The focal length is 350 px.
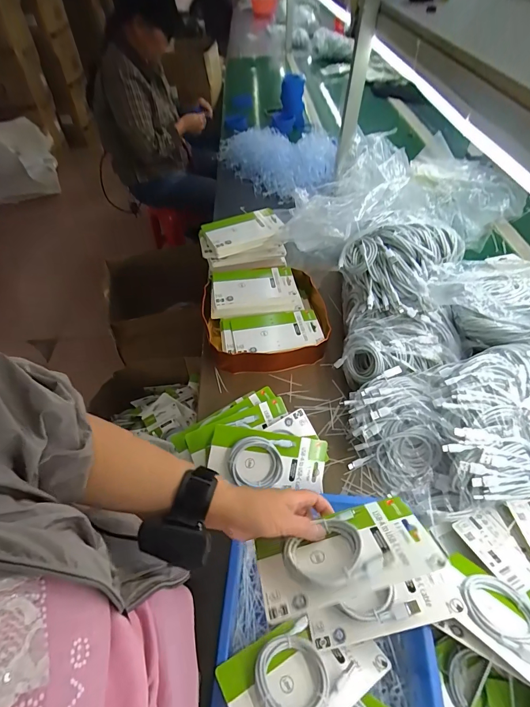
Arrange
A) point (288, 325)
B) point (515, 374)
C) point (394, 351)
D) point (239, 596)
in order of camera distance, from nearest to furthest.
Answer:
1. point (239, 596)
2. point (515, 374)
3. point (394, 351)
4. point (288, 325)

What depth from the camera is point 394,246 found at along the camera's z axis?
0.687 metres

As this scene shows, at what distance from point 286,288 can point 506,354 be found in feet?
1.414

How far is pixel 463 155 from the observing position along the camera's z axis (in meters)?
1.215

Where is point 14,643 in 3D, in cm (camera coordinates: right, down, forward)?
(-11.5, 13.3, 16.1)

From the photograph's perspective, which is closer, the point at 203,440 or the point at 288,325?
the point at 203,440

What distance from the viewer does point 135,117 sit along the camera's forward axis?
1.531 metres

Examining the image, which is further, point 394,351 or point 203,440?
point 394,351

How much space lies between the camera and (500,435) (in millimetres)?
489

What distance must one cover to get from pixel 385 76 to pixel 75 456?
272.8cm

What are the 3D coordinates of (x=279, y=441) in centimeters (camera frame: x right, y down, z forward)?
(2.1, 13.4, 53.7)

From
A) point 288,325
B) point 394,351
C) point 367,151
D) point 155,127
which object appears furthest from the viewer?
point 155,127

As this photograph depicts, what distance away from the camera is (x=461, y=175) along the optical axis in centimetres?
111.0

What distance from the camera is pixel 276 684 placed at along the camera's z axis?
1.219 ft

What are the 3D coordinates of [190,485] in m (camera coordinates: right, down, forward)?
(-0.075, 0.133, 0.355)

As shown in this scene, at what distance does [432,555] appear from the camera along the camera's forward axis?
341 mm

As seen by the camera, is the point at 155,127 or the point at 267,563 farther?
the point at 155,127

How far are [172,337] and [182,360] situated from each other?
16.0 cm

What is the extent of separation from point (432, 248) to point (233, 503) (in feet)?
1.906

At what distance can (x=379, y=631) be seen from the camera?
0.399m

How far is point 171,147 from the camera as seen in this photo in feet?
5.075

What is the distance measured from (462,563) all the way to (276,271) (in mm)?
634

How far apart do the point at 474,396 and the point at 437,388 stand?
6.2 centimetres
